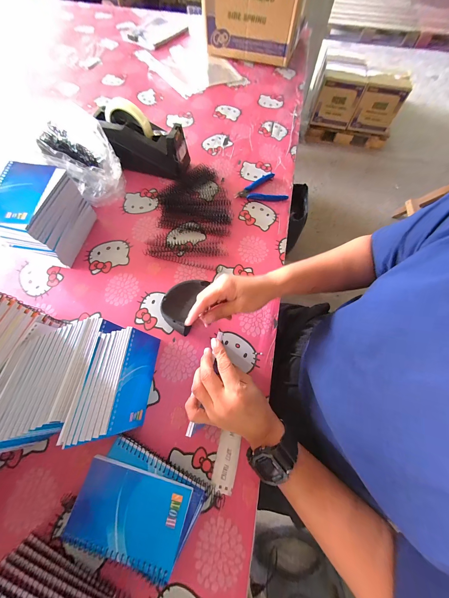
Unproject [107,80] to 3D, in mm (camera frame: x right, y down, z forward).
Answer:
(-379, -705, 688)

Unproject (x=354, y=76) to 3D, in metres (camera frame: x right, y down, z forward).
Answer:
(0.935, -1.596, 1.530)

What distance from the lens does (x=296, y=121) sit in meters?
0.627

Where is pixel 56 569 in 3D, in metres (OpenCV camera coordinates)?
(-0.194, 0.313, 0.246)

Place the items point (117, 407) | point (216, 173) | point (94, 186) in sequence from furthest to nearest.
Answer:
1. point (216, 173)
2. point (94, 186)
3. point (117, 407)

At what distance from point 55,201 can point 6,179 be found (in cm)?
7.7

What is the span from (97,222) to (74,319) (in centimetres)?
22.1

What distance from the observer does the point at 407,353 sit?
189mm

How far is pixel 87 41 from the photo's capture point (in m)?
0.792

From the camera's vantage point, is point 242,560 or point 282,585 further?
point 282,585

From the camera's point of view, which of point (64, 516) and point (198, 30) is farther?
point (198, 30)

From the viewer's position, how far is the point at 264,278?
12.14 inches

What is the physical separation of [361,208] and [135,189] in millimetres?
1757

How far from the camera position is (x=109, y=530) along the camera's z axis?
0.814 ft

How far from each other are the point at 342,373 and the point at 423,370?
0.077m

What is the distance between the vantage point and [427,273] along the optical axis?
19.9 centimetres

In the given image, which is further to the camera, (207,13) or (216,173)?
(207,13)

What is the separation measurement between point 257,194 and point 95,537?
0.620m

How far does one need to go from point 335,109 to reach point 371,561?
232.1 centimetres

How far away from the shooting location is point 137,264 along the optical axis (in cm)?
42.8

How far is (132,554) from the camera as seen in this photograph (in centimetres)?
23.8

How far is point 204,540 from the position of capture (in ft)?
0.907

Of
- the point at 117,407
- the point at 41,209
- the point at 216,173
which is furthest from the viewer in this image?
the point at 216,173
